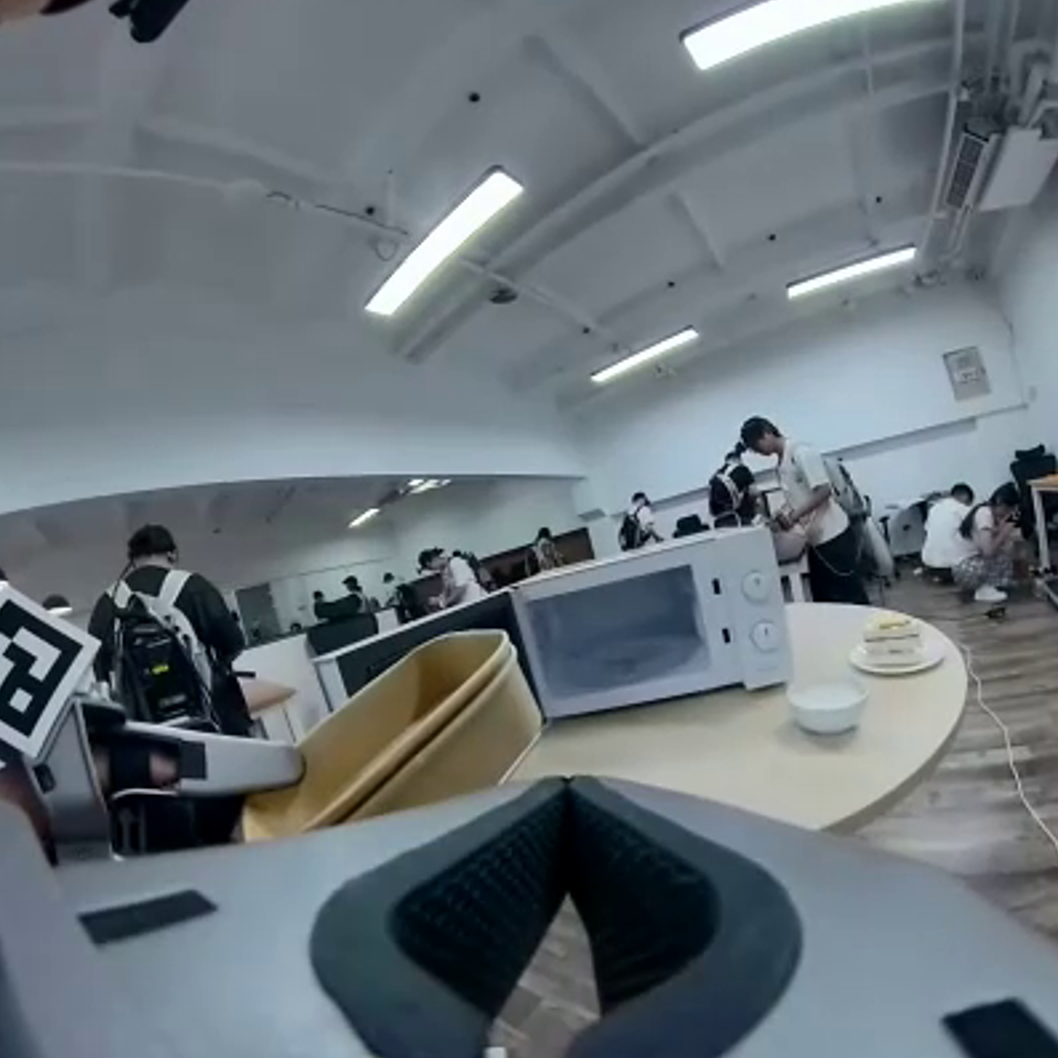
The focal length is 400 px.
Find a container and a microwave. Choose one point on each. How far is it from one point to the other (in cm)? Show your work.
Container: pixel (443, 728), depth ≈ 16.2 cm
Microwave: pixel (672, 619), depth ≈ 62.0 cm
Offset across the image ≈ 20.8 cm
Depth offset = 62.0 - 16.2 = 45.8 cm
Straight-line distance = sqrt(offset across the image^2 + depth offset^2) = sqrt(20.8^2 + 45.8^2) = 50.3 cm
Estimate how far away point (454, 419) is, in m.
3.945
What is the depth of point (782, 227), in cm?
277.3
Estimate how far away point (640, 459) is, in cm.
532.4
